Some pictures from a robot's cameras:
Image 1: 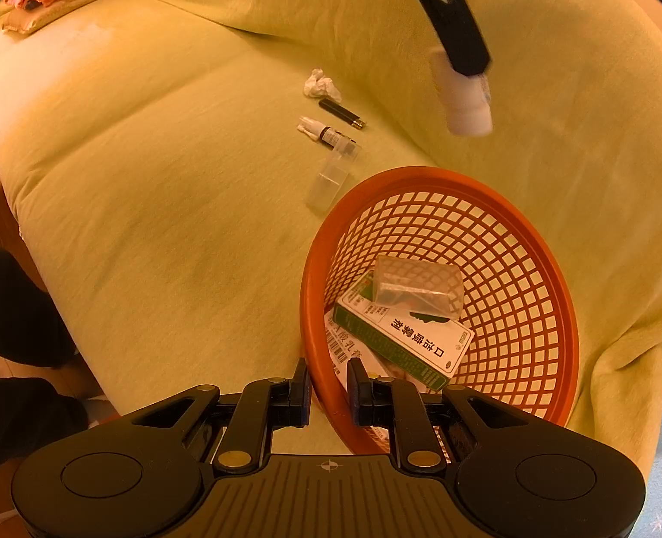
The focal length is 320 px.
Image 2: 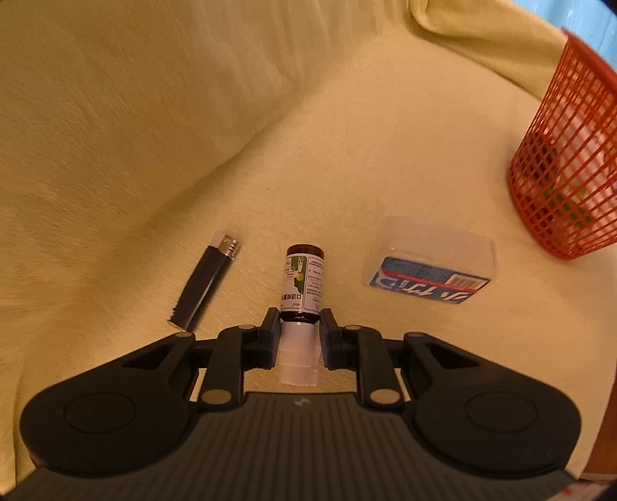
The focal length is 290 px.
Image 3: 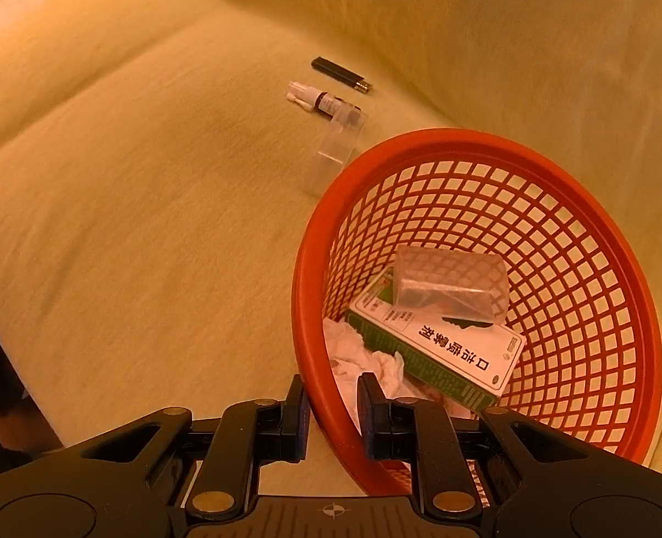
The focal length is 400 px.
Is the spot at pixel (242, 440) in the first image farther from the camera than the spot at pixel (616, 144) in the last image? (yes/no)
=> No
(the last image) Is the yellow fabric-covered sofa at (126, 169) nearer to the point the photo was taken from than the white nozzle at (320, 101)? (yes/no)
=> Yes
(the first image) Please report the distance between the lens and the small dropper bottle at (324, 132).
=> About 0.402 meters
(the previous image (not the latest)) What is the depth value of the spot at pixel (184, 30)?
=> About 0.131 meters
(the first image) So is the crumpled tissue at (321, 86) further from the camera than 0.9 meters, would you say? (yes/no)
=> No
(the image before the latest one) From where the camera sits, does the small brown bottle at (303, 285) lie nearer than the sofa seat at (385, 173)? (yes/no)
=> Yes
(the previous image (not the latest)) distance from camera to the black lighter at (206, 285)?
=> About 0.209 meters
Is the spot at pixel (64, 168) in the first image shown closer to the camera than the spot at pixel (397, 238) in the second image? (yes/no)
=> No
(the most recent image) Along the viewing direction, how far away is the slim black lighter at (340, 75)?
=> About 0.442 meters
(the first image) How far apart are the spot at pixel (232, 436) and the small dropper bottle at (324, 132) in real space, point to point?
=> About 0.411 meters
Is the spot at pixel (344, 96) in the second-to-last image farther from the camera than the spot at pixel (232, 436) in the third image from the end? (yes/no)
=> Yes
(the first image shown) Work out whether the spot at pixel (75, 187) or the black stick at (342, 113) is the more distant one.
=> The black stick at (342, 113)
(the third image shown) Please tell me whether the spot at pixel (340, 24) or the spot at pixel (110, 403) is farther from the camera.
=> The spot at pixel (340, 24)
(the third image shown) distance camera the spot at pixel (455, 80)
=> About 0.428 meters
